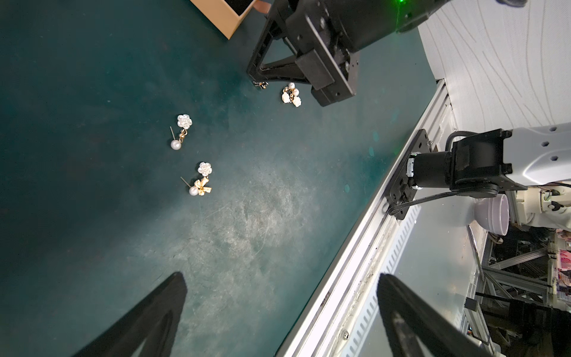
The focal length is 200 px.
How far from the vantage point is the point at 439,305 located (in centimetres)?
47.7

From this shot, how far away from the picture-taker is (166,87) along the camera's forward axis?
169mm

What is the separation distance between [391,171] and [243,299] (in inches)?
12.45

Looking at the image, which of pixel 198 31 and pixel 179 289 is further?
pixel 198 31

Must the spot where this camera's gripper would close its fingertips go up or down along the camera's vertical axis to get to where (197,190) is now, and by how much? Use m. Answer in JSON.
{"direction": "up", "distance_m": 0.036}

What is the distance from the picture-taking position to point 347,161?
0.991 ft

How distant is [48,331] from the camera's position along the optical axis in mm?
127

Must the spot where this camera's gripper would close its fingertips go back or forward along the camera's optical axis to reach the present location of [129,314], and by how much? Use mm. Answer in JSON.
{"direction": "back", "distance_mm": 27}

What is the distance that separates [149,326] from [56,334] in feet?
0.41

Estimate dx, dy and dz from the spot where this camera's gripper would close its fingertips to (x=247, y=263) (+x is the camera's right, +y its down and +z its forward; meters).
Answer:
(-0.037, 0.036, 0.111)

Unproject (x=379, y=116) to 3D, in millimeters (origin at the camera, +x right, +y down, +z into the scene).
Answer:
(169, -95, 355)

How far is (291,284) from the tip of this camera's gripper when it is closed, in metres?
0.16

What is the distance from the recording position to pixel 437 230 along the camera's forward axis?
1.576ft

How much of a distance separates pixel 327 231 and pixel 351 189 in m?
0.07

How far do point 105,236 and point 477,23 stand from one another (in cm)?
70.2

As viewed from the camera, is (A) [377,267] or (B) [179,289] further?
(A) [377,267]

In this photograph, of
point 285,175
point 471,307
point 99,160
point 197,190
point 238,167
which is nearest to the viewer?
point 99,160

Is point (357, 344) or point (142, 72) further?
point (357, 344)

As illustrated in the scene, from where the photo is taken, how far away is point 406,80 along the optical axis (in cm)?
41.5

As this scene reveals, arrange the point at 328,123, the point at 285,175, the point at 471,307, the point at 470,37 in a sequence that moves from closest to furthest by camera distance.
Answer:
the point at 285,175 → the point at 328,123 → the point at 470,37 → the point at 471,307

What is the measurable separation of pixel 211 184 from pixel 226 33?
0.454 ft

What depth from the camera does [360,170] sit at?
0.32 metres

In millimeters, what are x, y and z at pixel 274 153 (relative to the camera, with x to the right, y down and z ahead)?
(-11, -22, 228)

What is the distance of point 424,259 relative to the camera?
439mm

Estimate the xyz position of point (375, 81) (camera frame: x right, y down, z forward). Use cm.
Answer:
(16.2, -15.2, 35.1)

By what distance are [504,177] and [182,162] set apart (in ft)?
1.32

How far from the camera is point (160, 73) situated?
16.7cm
